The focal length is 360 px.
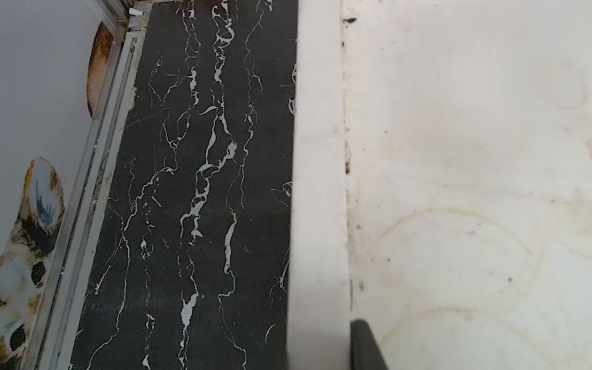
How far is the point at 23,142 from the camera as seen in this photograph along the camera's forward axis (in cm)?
42.1

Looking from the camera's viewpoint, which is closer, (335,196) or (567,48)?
(335,196)

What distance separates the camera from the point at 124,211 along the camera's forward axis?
0.421 meters

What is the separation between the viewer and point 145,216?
415mm

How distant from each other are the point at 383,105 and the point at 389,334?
7.0 centimetres

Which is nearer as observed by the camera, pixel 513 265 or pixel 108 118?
pixel 513 265

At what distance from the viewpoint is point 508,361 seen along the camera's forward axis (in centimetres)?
10.1

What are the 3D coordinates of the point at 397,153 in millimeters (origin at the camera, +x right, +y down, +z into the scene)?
(35, -11, 122)

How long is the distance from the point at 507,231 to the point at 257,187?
1.037ft

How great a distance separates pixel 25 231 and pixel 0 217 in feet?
0.107

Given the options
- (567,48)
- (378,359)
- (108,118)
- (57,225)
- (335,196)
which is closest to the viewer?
(378,359)

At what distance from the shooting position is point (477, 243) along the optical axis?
111mm

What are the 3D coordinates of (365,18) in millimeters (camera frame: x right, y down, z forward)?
(29, -65, 141)

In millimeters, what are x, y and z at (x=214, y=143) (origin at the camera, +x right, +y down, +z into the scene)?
(-96, -49, 434)

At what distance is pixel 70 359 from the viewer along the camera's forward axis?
37.8 cm

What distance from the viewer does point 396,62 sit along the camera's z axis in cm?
13.4

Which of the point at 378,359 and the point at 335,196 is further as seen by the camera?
the point at 335,196

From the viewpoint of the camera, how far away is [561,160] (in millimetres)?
116

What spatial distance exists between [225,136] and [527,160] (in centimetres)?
36.0

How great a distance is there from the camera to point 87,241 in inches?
16.60

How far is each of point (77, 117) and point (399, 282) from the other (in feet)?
1.699

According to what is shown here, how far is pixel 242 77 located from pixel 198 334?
27.9cm

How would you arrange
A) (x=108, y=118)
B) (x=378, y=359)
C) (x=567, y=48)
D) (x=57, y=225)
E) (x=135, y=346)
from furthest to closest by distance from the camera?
1. (x=108, y=118)
2. (x=57, y=225)
3. (x=135, y=346)
4. (x=567, y=48)
5. (x=378, y=359)
